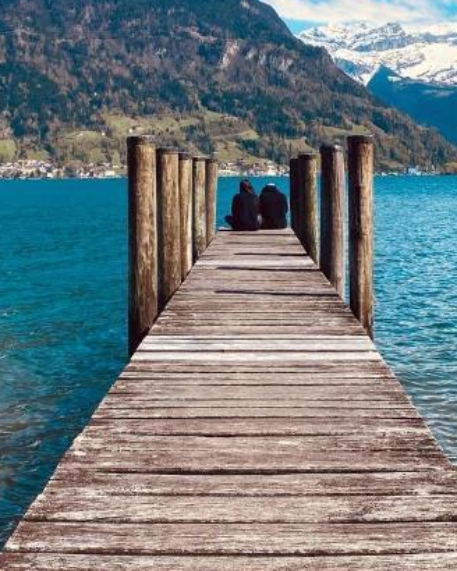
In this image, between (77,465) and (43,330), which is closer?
(77,465)

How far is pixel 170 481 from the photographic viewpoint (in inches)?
215

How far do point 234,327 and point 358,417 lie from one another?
4163 mm

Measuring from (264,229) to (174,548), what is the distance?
74.6 feet

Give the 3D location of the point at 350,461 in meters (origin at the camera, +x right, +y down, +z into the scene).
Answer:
(0.87, 1.22, 5.74)

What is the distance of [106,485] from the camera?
5402 millimetres

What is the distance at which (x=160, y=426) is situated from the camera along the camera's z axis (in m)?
6.70

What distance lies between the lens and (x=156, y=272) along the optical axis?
1320cm

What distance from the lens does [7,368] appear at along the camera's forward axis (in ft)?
58.3

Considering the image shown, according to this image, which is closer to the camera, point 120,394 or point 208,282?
point 120,394

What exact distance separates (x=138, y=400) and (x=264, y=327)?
3.55 m

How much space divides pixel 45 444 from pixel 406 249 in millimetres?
36352

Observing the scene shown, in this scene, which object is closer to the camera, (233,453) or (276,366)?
(233,453)

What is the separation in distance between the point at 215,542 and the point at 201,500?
61 cm

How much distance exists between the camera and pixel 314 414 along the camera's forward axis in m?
6.94

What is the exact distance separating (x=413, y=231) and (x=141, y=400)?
55764mm

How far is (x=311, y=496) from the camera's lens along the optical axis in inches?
203

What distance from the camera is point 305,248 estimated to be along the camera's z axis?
2181 cm

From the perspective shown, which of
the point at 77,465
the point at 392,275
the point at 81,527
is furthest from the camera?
the point at 392,275

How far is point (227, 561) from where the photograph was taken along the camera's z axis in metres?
4.31

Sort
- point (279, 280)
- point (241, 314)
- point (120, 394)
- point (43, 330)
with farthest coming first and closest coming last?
point (43, 330)
point (279, 280)
point (241, 314)
point (120, 394)

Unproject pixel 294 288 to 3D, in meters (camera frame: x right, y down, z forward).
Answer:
(1.19, 0.04, 14.15)

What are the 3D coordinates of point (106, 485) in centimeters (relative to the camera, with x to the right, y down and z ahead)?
(-79, 129, 540)
